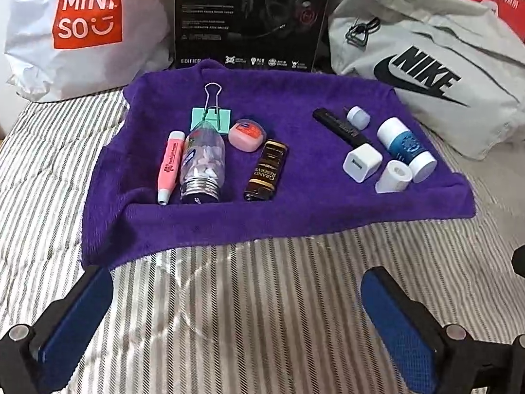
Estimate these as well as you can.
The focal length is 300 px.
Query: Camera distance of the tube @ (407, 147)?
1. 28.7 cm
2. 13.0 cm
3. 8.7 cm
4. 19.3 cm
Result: 1. 28.7 cm
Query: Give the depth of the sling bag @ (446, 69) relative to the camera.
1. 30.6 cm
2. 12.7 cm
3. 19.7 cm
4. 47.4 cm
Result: 1. 30.6 cm
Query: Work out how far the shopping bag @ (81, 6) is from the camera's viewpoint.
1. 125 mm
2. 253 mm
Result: 2. 253 mm
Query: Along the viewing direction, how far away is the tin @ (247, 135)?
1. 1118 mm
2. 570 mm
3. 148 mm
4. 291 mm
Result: 4. 291 mm
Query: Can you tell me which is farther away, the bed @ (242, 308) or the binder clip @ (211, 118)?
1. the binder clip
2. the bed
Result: 1. the binder clip
